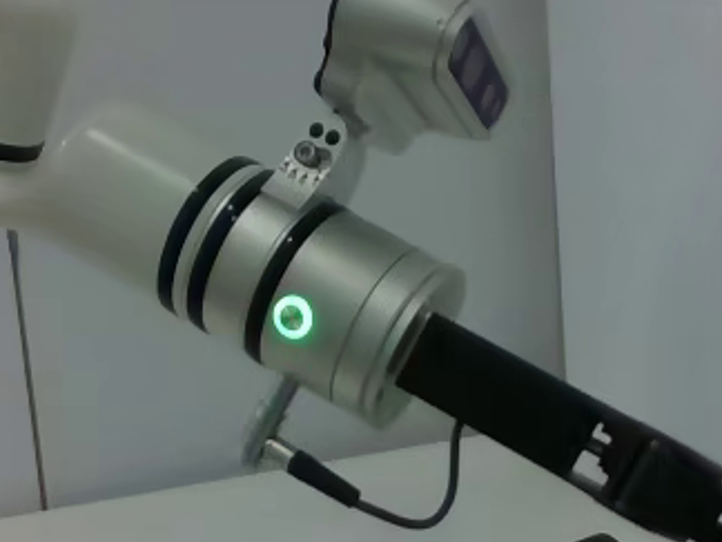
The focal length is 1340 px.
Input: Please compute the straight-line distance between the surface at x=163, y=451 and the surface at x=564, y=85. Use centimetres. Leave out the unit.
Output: 37.3
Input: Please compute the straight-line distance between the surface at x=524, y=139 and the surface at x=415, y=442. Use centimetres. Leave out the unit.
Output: 23.4
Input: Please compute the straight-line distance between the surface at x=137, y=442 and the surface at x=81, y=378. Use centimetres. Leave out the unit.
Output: 5.9
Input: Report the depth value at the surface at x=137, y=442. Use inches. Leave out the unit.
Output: 34.8
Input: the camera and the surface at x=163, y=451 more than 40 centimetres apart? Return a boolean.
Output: true
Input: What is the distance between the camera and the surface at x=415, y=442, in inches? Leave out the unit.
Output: 38.8
